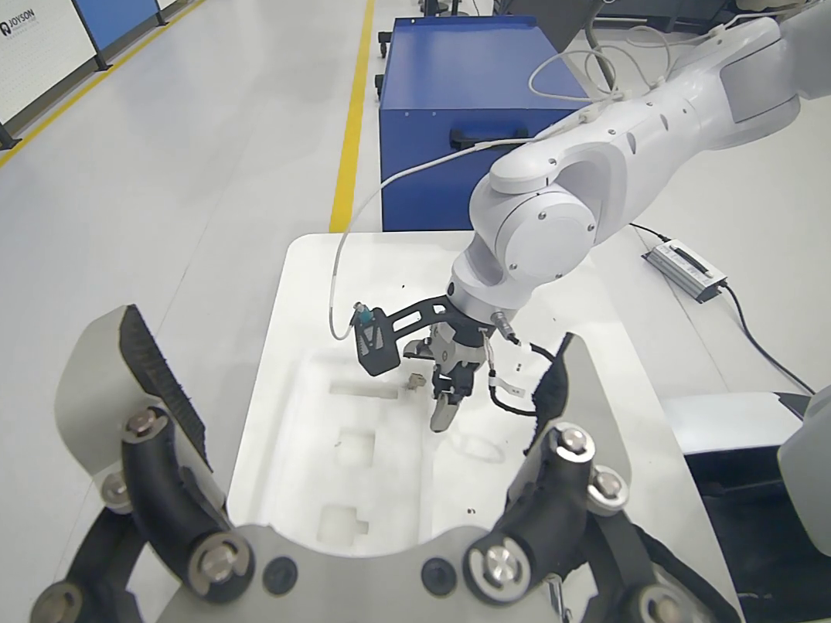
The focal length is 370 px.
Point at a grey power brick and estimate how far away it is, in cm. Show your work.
Pixel: (684, 271)
Edges: (656, 246), (719, 295)
Size in the image = √((719 − 656)² + (295 − 246)²) = 80 px
Physical size ≈ 28.9 cm
Depth = focal length × physical size / size in the image = 370 × 28.9 / 80 = 133.7 cm
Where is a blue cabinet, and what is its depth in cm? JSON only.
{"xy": [464, 80], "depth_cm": 74.5}
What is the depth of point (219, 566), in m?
0.057
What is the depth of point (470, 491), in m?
0.460
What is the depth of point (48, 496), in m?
1.041
